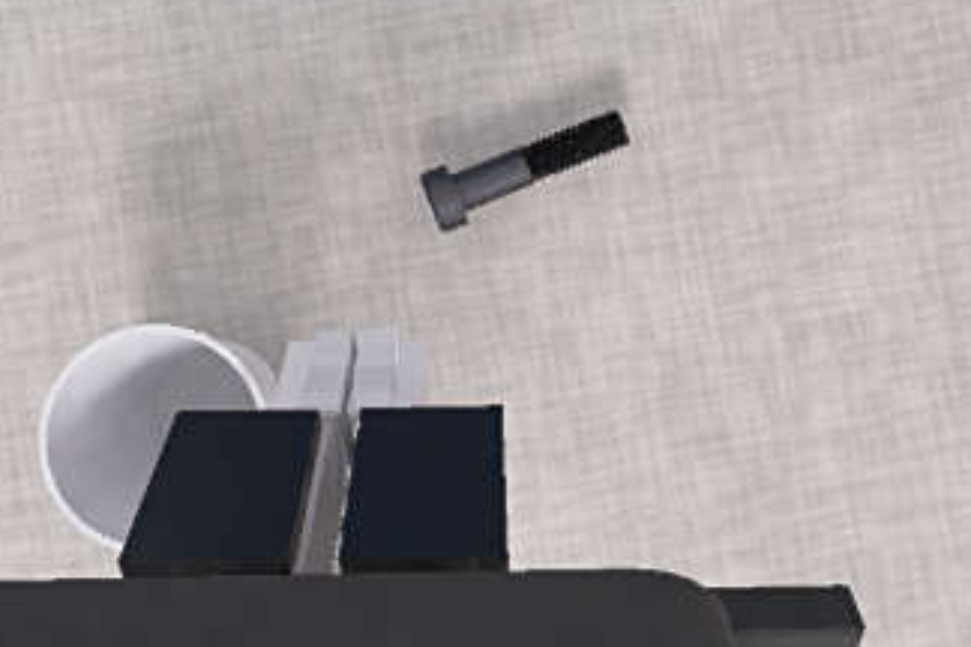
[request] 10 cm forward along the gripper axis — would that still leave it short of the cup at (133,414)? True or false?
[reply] True
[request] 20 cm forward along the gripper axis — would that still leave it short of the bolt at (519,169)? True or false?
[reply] True
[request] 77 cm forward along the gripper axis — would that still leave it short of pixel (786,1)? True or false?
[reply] False
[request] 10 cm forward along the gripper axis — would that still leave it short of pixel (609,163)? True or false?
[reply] True
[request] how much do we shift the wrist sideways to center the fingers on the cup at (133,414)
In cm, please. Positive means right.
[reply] -13.9
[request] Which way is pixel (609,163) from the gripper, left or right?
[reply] right
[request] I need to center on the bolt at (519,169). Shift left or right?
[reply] right
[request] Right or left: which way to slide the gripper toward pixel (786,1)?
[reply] right
